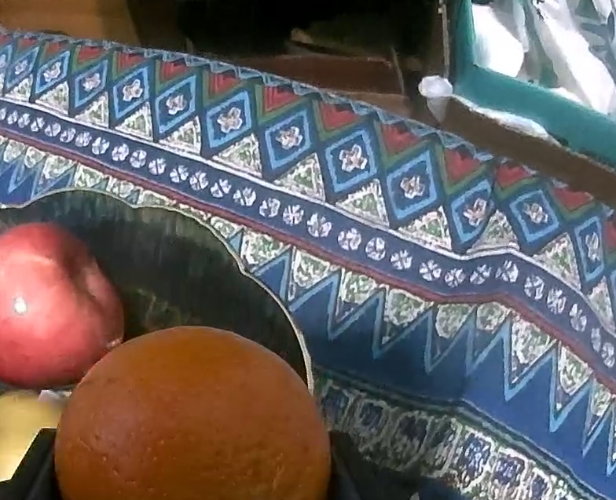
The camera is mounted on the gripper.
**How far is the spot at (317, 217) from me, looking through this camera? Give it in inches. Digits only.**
9.6

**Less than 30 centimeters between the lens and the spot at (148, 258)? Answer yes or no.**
yes

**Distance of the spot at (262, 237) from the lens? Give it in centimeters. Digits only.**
24.1

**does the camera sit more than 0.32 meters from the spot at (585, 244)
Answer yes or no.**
no

